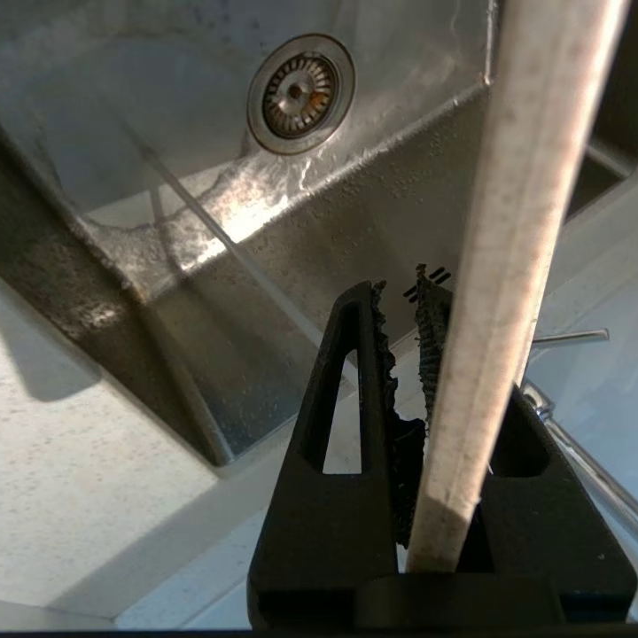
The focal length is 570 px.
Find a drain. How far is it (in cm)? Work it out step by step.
Position in the image: (299, 100)
Edge pixels: (265, 147), (336, 41)
Size in pixels = √((336 - 265)² + (147 - 41)²) = 128 px
True size ≈ 11.8 cm
Distance from the camera = focal length × true size / size in pixels = 570 × 11.8 / 128 = 52.5 cm
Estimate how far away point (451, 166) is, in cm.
61.0
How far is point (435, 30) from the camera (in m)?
0.577
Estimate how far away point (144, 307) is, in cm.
56.9
